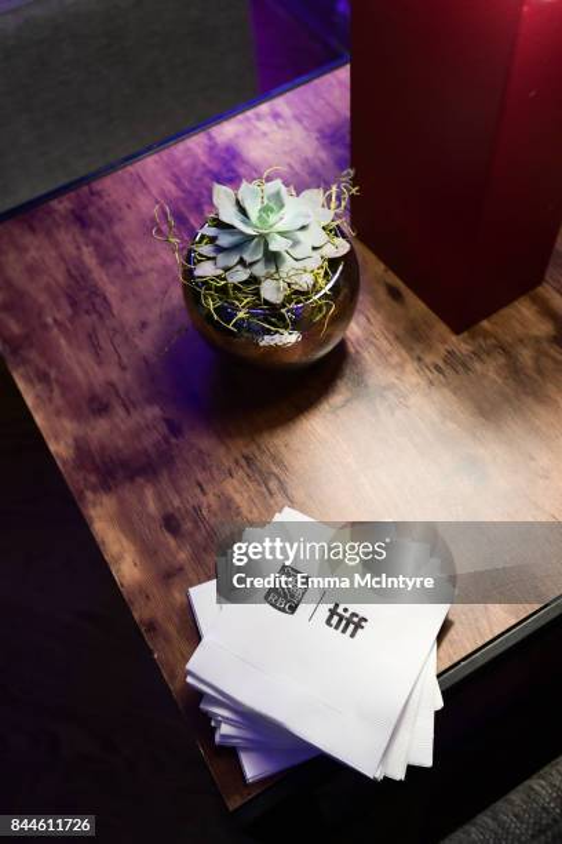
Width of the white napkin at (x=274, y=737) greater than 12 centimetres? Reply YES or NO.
YES.
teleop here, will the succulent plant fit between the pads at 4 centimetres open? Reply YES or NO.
NO.
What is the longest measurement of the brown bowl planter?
10.8 centimetres.
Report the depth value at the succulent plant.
84.5 centimetres.
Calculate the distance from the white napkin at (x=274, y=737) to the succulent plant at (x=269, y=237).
32.2 centimetres.
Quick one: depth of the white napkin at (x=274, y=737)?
79.4 centimetres.
